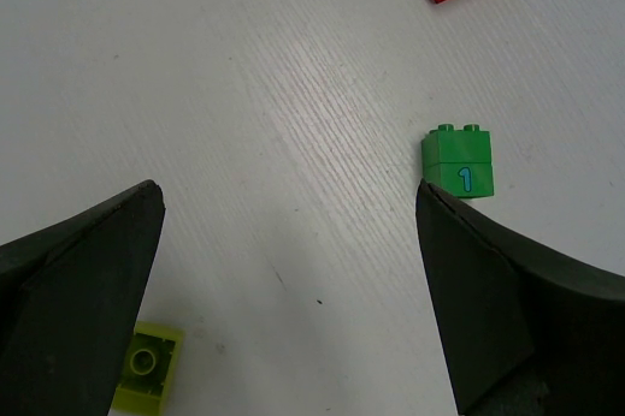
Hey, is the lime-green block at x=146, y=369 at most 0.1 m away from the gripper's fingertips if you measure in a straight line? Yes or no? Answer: No
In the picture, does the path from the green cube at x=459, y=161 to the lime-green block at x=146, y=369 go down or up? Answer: Down
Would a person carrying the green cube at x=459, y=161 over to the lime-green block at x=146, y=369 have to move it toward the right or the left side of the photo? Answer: Left
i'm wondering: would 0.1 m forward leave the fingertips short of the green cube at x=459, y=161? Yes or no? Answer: No
